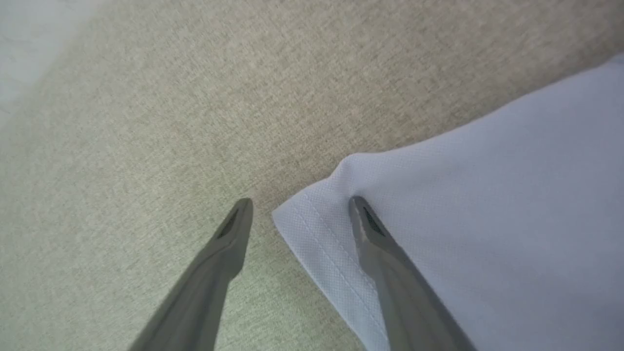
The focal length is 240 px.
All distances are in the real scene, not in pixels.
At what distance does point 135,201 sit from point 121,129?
0.044m

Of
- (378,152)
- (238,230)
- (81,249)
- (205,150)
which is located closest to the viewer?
(238,230)

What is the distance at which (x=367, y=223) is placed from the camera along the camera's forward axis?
8.4 centimetres

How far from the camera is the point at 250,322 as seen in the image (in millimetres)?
114

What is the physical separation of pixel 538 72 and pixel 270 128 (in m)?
0.112

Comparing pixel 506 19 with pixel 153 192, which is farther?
pixel 153 192

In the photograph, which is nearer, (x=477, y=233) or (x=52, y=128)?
(x=477, y=233)

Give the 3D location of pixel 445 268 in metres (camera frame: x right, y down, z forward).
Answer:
(0.051, 0.038, 0.090)

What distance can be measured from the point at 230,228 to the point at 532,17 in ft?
0.466

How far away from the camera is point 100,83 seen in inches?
5.74

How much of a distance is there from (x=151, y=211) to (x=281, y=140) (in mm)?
83

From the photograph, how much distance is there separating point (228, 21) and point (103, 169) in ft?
0.375

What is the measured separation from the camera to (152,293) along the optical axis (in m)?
0.129

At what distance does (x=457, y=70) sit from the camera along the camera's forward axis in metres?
0.096

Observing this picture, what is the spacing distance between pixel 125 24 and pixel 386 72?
0.158 m

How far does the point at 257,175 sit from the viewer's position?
0.115 meters

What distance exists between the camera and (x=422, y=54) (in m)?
0.100

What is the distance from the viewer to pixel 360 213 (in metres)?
0.088

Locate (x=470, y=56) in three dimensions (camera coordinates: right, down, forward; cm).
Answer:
(6.5, -4.6, 9.5)

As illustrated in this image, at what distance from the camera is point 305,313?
10.9 cm

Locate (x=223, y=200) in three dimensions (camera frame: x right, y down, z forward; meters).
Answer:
(-0.043, 0.015, 0.119)

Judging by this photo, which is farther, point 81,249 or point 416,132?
point 81,249

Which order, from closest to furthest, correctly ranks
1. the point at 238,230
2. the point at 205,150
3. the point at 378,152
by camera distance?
1. the point at 238,230
2. the point at 378,152
3. the point at 205,150
